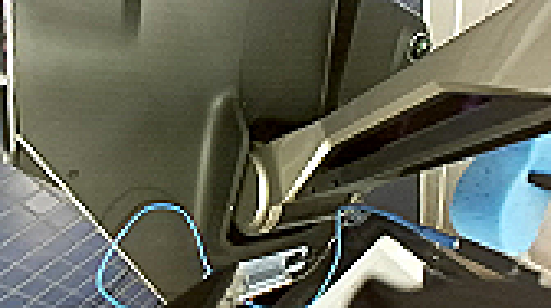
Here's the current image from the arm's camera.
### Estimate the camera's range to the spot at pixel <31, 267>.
Close to 63.1 centimeters.

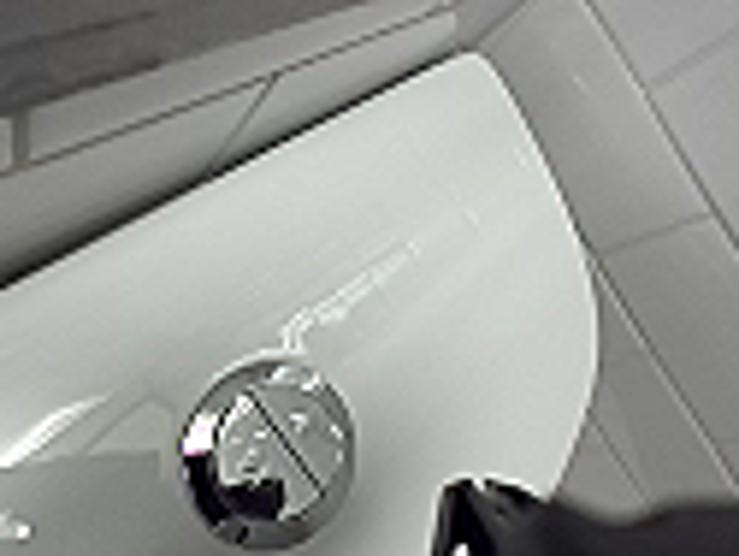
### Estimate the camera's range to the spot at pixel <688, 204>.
Close to 28.6 centimeters.

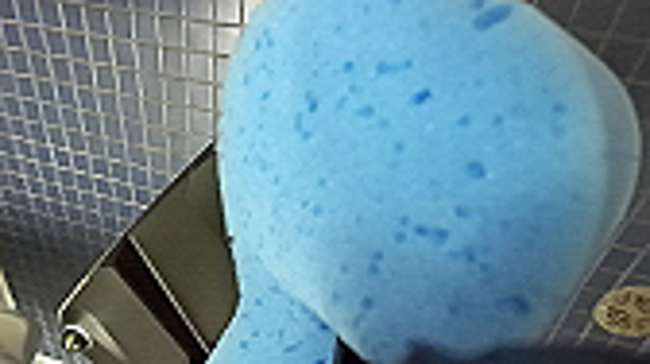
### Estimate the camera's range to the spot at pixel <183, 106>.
Close to 63.8 centimeters.

